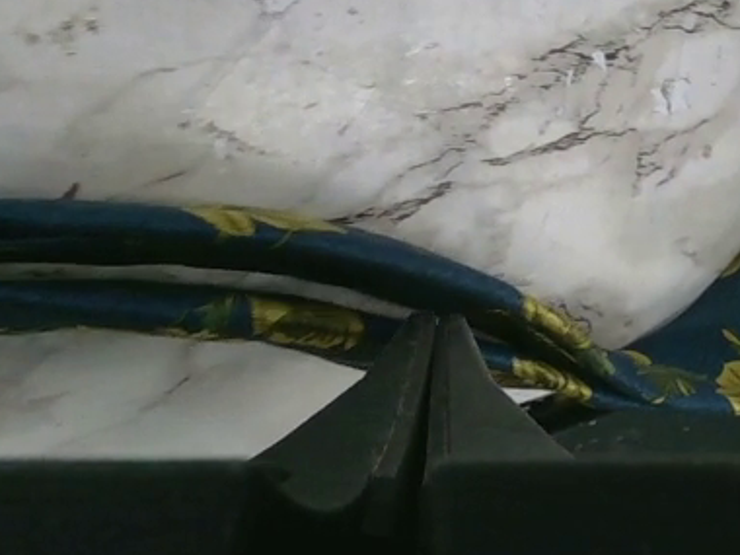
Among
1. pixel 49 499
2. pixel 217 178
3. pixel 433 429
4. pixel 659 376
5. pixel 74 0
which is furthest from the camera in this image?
pixel 659 376

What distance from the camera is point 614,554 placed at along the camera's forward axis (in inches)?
1.24

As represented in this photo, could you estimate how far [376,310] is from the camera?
0.503ft

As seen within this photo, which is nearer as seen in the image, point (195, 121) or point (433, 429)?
point (433, 429)

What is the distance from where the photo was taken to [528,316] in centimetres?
15.8

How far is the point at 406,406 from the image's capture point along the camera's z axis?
0.323 feet

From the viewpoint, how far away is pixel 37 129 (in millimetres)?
138

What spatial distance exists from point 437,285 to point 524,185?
2.14 inches

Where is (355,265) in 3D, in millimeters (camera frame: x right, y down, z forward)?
(-2, -2, 143)

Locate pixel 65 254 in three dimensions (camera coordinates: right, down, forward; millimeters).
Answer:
(-51, -4, 136)

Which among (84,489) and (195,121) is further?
(195,121)

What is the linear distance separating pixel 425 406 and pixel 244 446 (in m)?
0.095

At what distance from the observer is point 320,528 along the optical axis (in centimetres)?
4.6

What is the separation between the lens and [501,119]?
177mm

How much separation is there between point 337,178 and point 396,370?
6.5 cm

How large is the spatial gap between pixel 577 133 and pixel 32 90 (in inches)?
4.81

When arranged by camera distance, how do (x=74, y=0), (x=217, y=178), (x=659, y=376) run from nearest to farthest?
(x=74, y=0), (x=217, y=178), (x=659, y=376)

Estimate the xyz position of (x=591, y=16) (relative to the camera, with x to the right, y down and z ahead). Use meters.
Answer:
(0.053, -0.063, 0.175)

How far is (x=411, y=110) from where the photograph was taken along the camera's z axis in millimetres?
166

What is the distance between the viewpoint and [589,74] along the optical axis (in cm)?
18.2

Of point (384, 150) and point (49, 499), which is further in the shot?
point (384, 150)

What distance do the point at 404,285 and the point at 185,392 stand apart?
0.188 feet

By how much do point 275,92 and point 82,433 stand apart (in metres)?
0.080
